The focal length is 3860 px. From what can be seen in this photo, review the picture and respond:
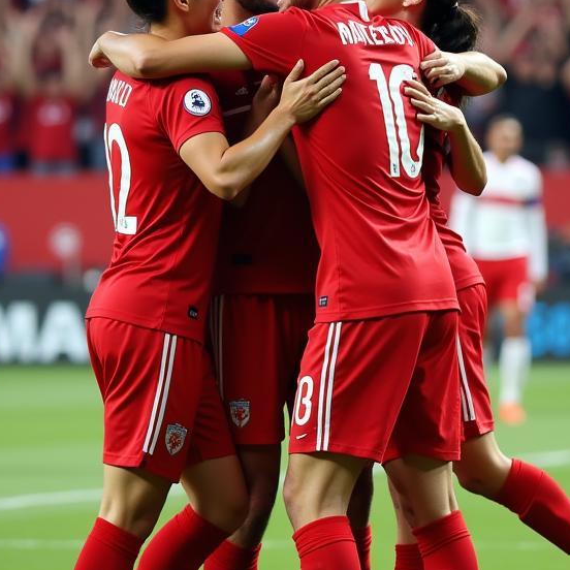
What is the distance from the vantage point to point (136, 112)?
11.8m

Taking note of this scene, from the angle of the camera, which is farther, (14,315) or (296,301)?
(14,315)

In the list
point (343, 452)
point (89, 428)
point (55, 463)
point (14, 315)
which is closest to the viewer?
point (343, 452)

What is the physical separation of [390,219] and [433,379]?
0.55 m

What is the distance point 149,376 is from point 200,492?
0.51 meters

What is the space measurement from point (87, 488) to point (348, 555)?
47.4ft

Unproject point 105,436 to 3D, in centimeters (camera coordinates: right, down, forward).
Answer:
(-55, 46, 1176)

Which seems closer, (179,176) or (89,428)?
(179,176)

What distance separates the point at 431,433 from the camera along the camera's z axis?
37.8ft

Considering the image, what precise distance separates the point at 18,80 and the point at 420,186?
140 feet

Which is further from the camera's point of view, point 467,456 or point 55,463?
point 55,463

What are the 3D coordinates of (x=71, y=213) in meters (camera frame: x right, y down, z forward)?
(-2.96, -1.00, 53.66)

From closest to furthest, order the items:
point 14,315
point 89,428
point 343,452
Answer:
point 343,452
point 89,428
point 14,315

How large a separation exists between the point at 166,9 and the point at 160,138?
0.49 meters

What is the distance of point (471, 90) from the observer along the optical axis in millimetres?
12453

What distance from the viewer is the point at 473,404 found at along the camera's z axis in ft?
40.5

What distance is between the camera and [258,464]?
12.2 meters

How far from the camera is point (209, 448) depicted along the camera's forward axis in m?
11.9

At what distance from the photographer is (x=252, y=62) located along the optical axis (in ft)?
37.3

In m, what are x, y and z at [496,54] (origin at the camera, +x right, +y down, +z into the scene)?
(2.80, -3.06, 51.15)

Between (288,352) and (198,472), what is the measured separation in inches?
19.9

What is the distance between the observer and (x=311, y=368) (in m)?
11.2

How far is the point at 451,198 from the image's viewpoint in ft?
158
